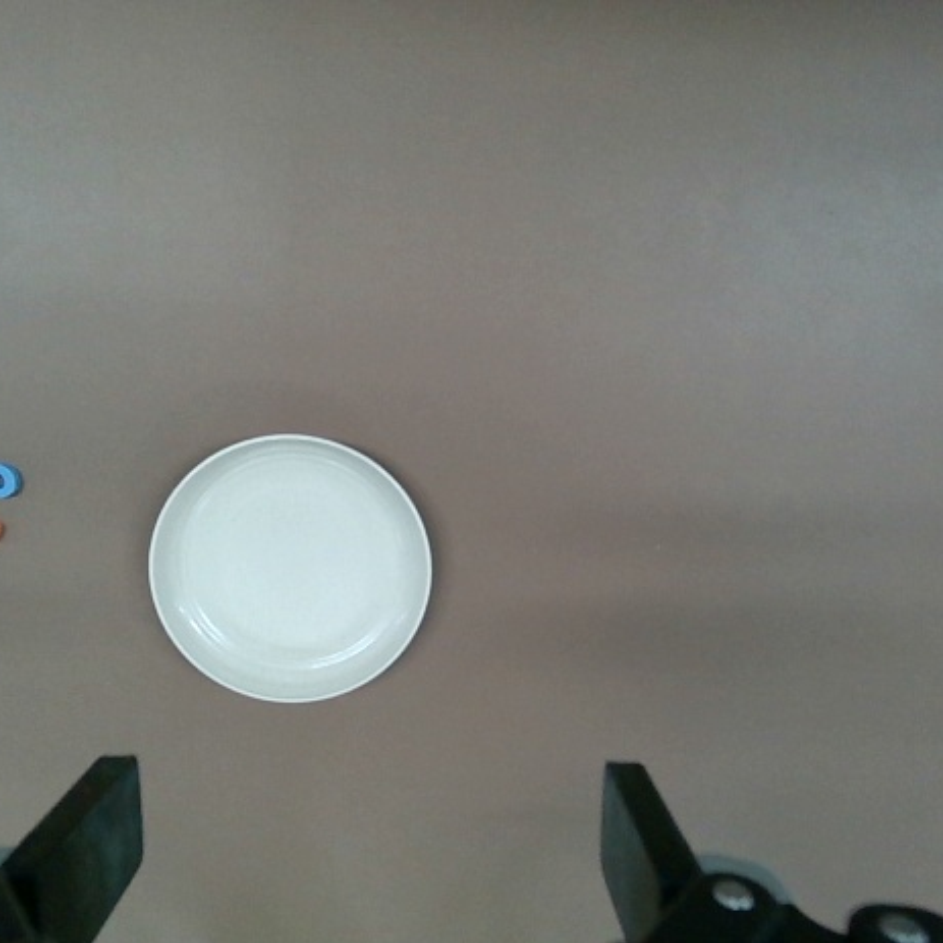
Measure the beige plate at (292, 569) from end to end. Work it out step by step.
True size: about 20.0 cm
Edges: (149, 569), (432, 569)
Size in the image = 432 - 149 = 283 px
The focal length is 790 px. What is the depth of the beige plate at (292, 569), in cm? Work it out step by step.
Distance = focal length * true size / size in the image = 790 * 20.0 / 283 = 55.8 cm
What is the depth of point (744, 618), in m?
0.604
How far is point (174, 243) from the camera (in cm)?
53.3
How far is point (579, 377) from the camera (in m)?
0.562
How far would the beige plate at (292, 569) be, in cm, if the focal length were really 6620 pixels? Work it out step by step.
Distance = focal length * true size / size in the image = 6620 * 20.0 / 283 = 467.8 cm
